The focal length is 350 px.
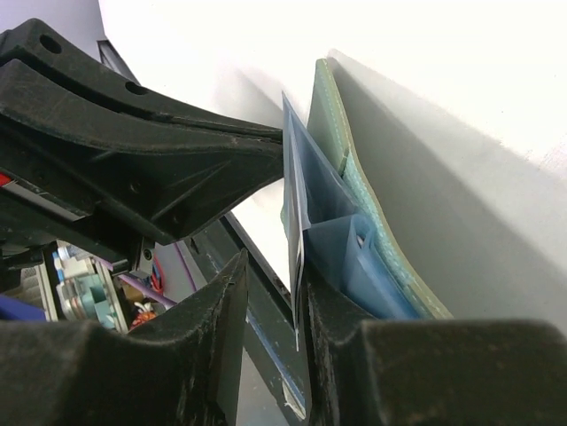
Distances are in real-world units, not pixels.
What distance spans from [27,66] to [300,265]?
0.122m

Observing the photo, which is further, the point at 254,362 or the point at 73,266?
the point at 73,266

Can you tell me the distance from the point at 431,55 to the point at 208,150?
0.303 ft

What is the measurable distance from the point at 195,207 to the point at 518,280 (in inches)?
5.70

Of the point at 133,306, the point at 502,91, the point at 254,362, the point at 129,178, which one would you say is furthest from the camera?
the point at 133,306

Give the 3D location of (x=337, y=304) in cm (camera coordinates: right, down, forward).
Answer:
(1.3, 2.3, 9.0)

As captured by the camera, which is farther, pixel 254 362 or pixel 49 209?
pixel 254 362

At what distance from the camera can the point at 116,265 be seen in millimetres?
172

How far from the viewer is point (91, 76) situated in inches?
5.39

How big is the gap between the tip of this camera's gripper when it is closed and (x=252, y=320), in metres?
0.201

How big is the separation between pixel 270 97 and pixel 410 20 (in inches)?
3.70

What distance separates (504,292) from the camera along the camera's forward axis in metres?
0.111

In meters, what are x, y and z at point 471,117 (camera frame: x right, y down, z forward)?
(0.056, -0.029, 0.103)

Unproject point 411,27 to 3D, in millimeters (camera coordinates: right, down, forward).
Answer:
(40, -60, 111)

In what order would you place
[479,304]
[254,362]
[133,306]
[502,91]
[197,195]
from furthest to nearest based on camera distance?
[133,306]
[254,362]
[197,195]
[479,304]
[502,91]

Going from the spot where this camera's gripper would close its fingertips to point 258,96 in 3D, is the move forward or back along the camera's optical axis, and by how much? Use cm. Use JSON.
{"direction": "forward", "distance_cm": 5.2}

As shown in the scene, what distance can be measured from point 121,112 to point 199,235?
0.258m

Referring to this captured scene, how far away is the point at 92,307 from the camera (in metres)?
2.110

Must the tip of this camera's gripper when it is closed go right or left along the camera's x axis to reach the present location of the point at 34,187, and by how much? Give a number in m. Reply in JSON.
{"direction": "left", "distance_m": 0.084}

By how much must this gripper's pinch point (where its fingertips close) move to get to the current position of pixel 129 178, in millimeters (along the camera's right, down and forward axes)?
(-64, -36, 7)

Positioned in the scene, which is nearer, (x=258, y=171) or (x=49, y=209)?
(x=49, y=209)

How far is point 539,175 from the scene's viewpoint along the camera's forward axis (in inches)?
3.65

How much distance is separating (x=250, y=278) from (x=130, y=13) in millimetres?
309

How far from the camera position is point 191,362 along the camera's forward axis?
0.061m

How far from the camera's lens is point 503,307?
4.43 inches

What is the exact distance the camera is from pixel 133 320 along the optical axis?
6.950ft

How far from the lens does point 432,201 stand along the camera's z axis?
0.405 feet
